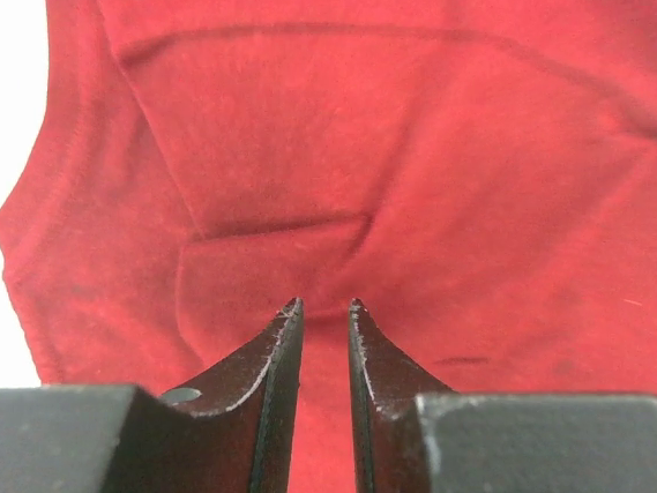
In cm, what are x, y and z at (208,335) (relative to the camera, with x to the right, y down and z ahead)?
(-5.3, 3.9, 19.9)

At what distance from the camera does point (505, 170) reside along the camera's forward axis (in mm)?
173

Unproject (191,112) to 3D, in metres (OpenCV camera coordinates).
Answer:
(-0.054, -0.052, 0.179)

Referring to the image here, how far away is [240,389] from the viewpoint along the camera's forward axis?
8.0 centimetres

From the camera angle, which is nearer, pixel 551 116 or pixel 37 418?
pixel 37 418

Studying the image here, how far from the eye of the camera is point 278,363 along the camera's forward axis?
9.7 centimetres

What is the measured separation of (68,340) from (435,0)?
20.8 cm

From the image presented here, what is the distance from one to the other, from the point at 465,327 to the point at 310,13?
139 mm

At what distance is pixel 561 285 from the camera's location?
18.1 cm

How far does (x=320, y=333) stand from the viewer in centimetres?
19.4

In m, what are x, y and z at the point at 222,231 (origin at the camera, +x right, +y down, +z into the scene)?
(-0.044, -0.006, 0.188)

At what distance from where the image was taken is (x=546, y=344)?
188 millimetres

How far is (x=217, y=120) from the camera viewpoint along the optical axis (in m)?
0.179

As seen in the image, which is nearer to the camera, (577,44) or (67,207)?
(577,44)

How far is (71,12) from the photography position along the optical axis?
0.174m

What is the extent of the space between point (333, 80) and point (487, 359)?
0.132 m

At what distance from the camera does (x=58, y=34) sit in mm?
177

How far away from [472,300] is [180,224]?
0.126 m

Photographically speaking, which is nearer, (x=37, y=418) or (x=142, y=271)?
(x=37, y=418)

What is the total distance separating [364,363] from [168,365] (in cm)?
13.8

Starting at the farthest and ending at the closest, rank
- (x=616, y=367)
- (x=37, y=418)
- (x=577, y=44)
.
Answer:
(x=616, y=367) > (x=577, y=44) > (x=37, y=418)

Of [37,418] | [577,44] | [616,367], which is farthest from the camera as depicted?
[616,367]

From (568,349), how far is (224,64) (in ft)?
0.600
